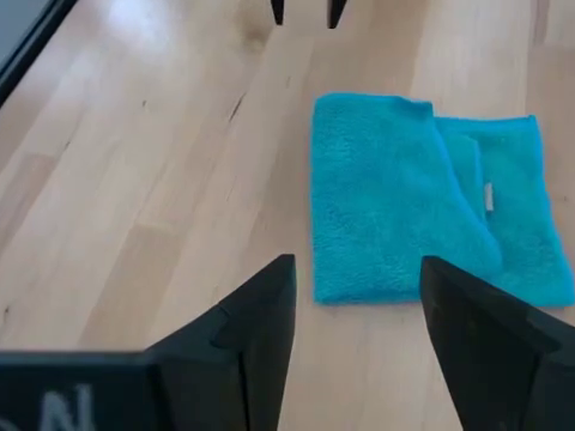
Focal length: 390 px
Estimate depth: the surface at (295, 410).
In camera coordinates, the surface at (295, 410) has a depth of 23.9 cm.
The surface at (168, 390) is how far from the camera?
The estimated depth of the surface at (168, 390) from the camera is 4.0 cm.
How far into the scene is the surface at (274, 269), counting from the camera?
From where the picture was taken, the surface at (274, 269) is about 9.6 cm away.
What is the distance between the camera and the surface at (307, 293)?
In camera coordinates, the surface at (307, 293) has a depth of 26.9 cm.
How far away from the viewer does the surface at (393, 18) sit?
The surface at (393, 18) has a depth from the camera of 37.0 cm.
